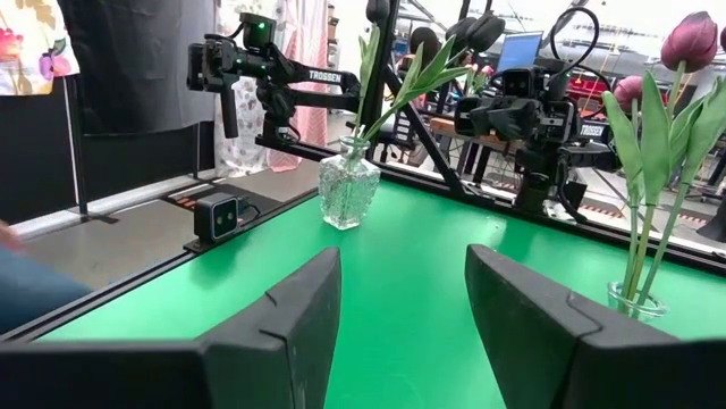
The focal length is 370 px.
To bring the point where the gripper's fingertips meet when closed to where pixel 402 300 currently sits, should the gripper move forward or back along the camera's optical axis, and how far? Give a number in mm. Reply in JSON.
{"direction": "forward", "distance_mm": 289}

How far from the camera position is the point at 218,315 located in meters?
0.33

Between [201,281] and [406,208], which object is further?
[406,208]

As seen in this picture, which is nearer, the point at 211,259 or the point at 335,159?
the point at 211,259

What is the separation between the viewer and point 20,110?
1680mm

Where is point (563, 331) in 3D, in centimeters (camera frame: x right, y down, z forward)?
(3.4, 2.1, 6.1)

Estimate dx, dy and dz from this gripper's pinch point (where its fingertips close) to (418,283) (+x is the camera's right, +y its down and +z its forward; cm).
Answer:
(5.7, 7.8, 32.5)

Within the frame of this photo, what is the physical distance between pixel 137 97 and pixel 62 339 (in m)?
2.27

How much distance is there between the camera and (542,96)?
55.2 centimetres

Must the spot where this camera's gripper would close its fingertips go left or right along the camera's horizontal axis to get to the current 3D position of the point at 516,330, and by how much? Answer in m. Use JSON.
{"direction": "right", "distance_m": 0.022}

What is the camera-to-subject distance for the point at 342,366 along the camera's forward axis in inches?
11.89

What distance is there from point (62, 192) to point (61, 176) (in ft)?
0.29

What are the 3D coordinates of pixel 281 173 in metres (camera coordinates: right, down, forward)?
(-0.658, -0.235, 3.080)

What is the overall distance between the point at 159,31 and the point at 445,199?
2.16m

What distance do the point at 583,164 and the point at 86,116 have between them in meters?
2.28

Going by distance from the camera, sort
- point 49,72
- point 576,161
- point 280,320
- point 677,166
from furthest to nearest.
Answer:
point 49,72, point 576,161, point 677,166, point 280,320

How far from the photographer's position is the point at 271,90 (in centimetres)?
83.5

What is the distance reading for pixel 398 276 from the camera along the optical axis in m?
0.44

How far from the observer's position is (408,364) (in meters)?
0.32

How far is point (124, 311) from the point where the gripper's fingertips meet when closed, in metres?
0.31

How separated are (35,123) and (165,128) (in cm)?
69.7

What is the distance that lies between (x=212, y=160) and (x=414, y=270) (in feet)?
9.14

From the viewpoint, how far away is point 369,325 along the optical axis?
353 mm

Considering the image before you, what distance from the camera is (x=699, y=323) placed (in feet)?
1.51

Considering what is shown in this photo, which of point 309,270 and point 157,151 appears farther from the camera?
point 157,151

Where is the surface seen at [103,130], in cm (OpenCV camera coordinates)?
(-142.7, -39.5, 203.4)

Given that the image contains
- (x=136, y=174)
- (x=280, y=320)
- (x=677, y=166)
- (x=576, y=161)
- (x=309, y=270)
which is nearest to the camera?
(x=280, y=320)
